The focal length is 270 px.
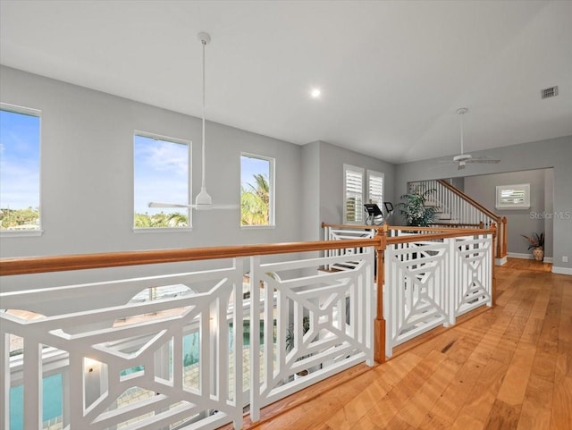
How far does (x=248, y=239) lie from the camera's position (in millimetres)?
5141

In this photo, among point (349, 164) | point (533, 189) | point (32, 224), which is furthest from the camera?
point (533, 189)

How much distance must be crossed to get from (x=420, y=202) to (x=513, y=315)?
4.17 meters

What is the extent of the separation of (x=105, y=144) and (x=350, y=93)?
147 inches

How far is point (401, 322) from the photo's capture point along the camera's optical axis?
2371 millimetres

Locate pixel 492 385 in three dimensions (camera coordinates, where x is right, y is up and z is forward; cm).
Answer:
(142, -117, 185)

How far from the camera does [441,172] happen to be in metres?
6.94

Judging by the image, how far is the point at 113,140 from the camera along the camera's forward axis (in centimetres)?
373

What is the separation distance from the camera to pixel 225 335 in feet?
4.77

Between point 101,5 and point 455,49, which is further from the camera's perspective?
point 455,49

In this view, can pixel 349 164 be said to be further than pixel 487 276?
Yes

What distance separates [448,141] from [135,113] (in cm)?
640

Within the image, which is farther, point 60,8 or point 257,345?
point 60,8

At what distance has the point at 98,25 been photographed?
2.72 m

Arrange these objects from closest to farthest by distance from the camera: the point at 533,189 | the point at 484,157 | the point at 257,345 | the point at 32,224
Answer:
1. the point at 257,345
2. the point at 32,224
3. the point at 484,157
4. the point at 533,189

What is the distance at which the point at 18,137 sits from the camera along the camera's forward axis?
321 cm

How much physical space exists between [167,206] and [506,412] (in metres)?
3.16

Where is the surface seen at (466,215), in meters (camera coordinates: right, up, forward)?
(5.04, -0.02, 7.54)

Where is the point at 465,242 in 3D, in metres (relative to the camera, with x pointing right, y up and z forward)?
(2.06, -0.32, 3.12)

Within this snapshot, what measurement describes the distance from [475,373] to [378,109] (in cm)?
428

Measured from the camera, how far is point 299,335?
170 centimetres

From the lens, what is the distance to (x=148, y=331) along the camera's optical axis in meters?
1.23

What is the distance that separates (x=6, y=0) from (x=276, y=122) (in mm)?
3436
